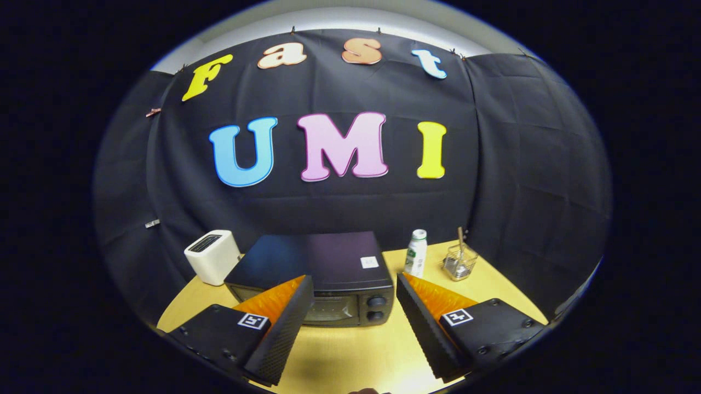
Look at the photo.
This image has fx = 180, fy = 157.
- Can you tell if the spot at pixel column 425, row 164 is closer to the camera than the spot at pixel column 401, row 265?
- no
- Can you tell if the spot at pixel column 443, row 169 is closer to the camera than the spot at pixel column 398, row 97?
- no
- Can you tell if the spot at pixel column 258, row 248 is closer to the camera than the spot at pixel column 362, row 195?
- yes
